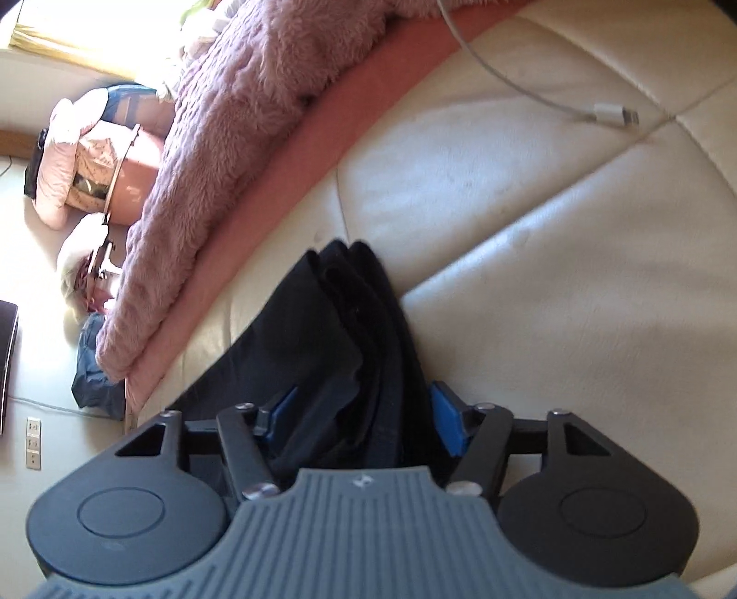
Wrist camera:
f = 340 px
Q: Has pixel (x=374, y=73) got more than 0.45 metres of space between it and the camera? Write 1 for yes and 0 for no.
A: 0
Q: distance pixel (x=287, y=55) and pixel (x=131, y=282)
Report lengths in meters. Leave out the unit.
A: 0.448
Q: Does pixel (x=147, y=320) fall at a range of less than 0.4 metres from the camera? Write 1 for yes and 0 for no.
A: 0
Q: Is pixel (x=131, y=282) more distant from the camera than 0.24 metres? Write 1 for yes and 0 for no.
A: 1
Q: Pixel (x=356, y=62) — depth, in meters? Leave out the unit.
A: 0.253
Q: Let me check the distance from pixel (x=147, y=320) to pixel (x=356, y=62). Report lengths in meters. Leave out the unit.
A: 0.545
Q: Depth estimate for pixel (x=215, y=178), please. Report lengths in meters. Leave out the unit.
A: 0.340
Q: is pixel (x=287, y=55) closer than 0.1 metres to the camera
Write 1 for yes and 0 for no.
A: 0
